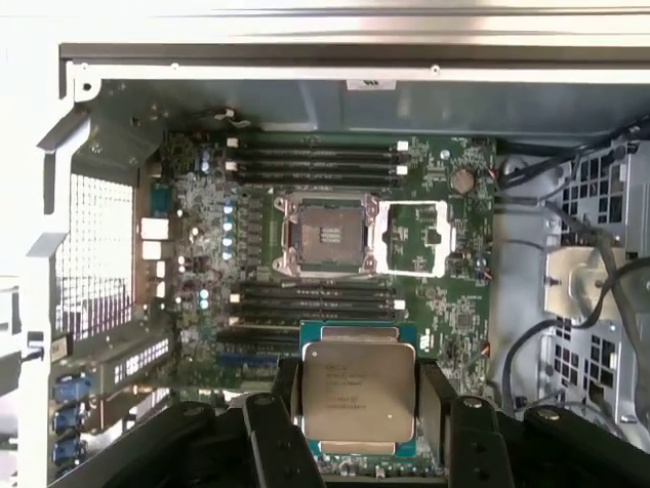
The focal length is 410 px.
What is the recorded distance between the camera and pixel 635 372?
270 millimetres

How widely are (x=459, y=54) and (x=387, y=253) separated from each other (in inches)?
7.12

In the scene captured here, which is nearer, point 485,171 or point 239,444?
point 239,444

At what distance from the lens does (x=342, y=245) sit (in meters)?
0.363

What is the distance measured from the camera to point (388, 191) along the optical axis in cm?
36.2

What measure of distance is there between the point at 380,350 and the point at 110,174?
0.247m

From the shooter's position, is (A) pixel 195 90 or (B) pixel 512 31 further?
(A) pixel 195 90

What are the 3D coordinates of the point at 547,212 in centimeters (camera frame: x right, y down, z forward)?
(20.6, -2.9, 37.1)

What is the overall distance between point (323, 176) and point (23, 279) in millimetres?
232

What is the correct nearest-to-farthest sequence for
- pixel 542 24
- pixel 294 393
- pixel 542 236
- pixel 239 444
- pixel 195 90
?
pixel 239 444, pixel 294 393, pixel 542 24, pixel 195 90, pixel 542 236

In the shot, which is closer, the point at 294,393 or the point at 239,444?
the point at 239,444

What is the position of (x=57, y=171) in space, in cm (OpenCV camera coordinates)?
(-15.8, -4.3, 23.9)

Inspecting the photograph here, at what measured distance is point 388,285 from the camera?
1.191 feet

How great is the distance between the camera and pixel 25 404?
0.225 metres

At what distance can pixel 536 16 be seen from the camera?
20.8cm

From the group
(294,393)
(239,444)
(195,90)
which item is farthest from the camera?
(195,90)

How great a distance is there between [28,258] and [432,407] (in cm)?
22.5

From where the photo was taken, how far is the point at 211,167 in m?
0.370

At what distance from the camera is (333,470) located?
363 millimetres

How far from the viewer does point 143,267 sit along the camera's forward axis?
34.9cm

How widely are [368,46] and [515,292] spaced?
26.7 centimetres

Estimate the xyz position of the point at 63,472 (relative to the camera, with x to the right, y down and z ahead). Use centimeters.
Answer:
(-16.8, 14.6, 25.5)
